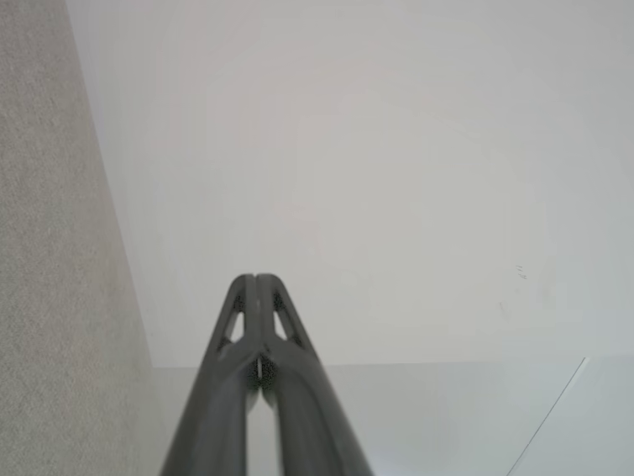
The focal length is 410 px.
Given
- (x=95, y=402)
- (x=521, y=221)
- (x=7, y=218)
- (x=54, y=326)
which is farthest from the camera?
(x=521, y=221)

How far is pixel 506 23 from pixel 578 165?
0.20m

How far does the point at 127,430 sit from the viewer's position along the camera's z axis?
16.81 inches

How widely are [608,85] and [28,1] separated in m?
0.57

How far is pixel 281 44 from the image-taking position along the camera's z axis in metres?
0.45

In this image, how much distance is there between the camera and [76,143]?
1.014 ft

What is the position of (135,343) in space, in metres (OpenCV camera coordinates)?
(-0.219, 0.128, 0.481)

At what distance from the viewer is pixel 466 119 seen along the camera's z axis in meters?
0.51

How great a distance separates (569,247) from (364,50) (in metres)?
0.39

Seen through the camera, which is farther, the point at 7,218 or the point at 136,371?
the point at 136,371

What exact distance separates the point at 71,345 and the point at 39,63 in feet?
0.67

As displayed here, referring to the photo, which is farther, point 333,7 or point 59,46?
point 333,7

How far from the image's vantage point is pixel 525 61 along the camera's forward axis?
0.47 m

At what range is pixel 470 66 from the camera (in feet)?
1.55

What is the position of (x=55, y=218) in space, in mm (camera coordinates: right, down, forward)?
(-183, -14, 266)

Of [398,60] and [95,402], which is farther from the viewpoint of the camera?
[398,60]

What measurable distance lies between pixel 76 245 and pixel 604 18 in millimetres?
559

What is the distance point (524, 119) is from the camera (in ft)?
1.66

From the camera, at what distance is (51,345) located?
0.26 m

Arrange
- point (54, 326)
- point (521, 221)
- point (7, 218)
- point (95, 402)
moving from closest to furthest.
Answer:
point (7, 218), point (54, 326), point (95, 402), point (521, 221)

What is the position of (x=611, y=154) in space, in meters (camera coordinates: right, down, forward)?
(0.352, -0.102, 0.535)

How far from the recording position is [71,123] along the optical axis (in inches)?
11.83

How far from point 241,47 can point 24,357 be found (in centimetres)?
37.4
